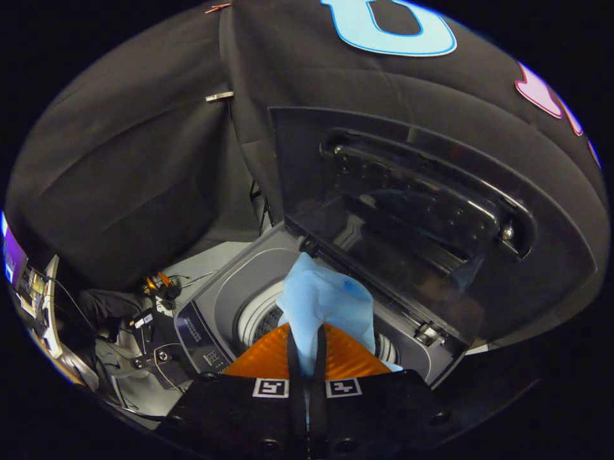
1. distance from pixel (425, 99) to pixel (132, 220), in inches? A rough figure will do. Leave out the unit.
42
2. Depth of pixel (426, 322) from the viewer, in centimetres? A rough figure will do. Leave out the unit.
18
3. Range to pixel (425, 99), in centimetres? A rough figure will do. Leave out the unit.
29
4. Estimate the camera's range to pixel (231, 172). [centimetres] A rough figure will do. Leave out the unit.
87
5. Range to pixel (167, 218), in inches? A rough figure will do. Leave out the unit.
31
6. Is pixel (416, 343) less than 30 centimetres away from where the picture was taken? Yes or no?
yes
